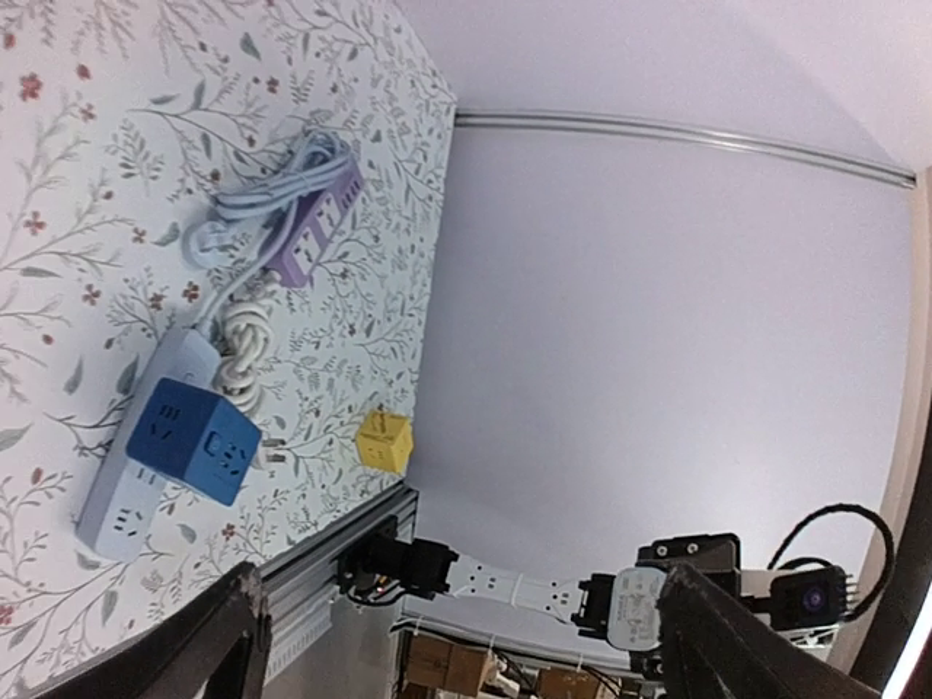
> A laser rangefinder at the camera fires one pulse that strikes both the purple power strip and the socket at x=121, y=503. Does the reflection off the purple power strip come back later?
Yes.
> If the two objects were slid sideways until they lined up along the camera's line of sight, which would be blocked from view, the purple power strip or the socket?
The purple power strip.
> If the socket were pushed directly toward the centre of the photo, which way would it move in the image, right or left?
Right.
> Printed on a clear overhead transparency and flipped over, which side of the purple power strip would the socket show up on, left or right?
Right.
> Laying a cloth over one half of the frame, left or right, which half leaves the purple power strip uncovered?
Right.
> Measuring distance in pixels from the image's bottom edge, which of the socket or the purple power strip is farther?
The purple power strip.
